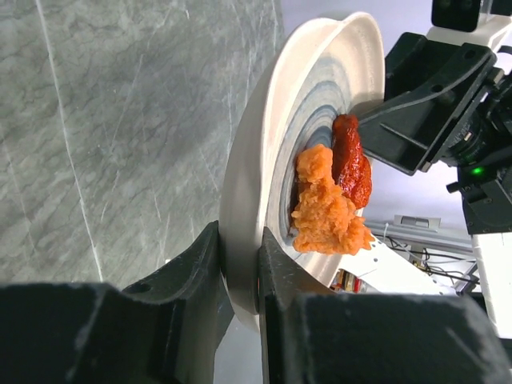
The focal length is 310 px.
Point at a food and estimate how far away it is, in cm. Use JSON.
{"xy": [330, 227], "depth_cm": 18.4}
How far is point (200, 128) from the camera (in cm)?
36.7
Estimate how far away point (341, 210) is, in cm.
18.0
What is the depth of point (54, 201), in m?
0.224
